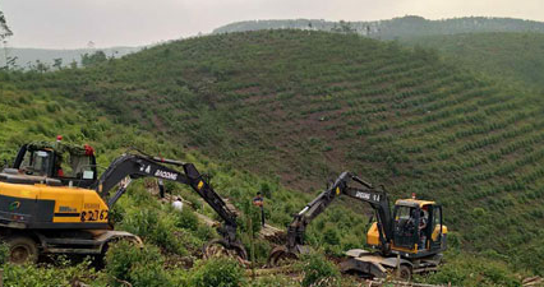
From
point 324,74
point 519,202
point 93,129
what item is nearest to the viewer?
point 93,129

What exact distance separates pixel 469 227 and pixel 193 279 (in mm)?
28247

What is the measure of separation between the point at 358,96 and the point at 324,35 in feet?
81.0

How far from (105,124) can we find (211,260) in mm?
27578

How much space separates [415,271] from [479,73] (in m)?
55.0

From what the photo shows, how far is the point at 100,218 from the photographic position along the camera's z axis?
1113 centimetres

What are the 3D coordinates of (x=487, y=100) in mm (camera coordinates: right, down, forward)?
(22593, -4565, 53007)

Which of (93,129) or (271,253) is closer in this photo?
(271,253)

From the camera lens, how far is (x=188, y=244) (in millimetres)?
14645

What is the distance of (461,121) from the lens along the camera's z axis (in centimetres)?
4804

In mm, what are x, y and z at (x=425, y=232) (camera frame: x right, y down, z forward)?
(4615, 2699, 14944)

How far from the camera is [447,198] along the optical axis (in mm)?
36462

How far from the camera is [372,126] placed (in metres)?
46.4

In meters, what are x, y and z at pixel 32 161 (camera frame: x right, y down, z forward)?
(-5.59, 0.42, 10.87)

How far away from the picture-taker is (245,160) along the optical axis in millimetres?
40125

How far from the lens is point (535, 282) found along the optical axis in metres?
15.9

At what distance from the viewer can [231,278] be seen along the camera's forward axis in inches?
353

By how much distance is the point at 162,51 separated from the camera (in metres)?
66.3

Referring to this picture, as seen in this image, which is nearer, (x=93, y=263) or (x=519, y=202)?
(x=93, y=263)

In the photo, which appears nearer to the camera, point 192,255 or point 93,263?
point 93,263

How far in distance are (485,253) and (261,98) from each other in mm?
30497

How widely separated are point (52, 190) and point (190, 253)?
16.4 ft

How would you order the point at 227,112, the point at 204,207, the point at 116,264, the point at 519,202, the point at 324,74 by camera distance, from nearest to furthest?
1. the point at 116,264
2. the point at 204,207
3. the point at 519,202
4. the point at 227,112
5. the point at 324,74
